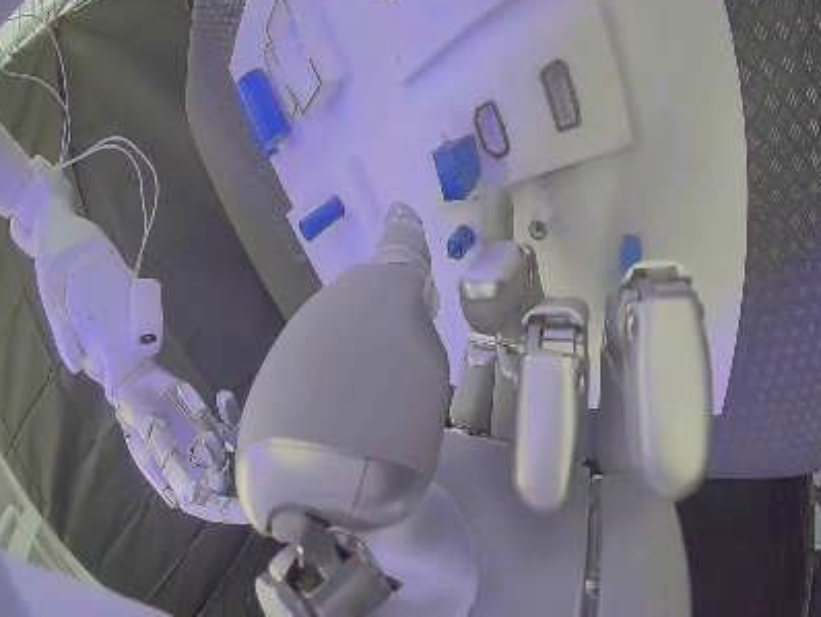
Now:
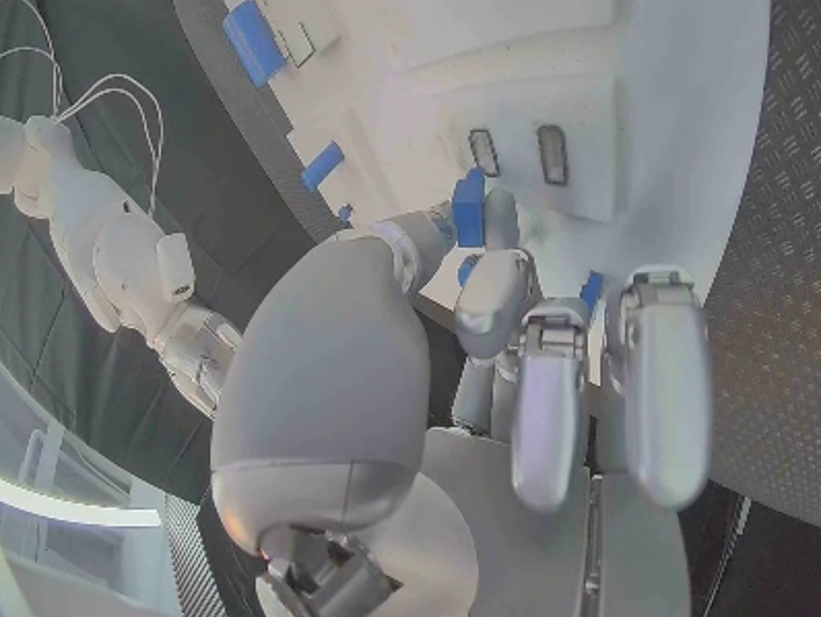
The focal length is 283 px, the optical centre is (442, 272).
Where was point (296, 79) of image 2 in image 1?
[298, 146]
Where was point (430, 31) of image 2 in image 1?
[431, 23]
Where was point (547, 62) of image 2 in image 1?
[537, 14]
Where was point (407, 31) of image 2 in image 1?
[409, 34]
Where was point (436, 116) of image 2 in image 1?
[439, 118]
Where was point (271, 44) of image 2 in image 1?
[277, 107]
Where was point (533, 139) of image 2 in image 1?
[538, 87]
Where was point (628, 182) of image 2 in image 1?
[635, 100]
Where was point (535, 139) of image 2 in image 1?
[540, 86]
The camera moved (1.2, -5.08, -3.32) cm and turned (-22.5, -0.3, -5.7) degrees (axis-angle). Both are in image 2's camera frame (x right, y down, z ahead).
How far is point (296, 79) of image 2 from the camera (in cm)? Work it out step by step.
Match in image 1: (298, 146)
Lens distortion: too large to triangulate
Depth: about 21.1 cm
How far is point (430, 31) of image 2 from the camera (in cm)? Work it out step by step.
Match in image 1: (431, 23)
Lens distortion: too large to triangulate
Depth: about 10.4 cm
